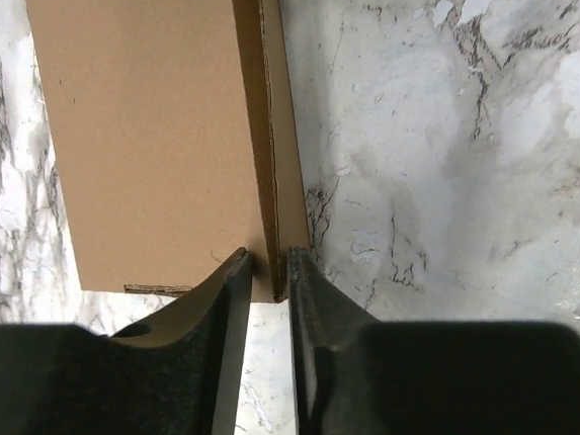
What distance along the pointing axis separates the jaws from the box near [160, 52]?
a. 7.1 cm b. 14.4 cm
a. 7.1 cm
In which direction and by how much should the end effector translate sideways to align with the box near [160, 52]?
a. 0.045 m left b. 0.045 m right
a. 0.045 m left
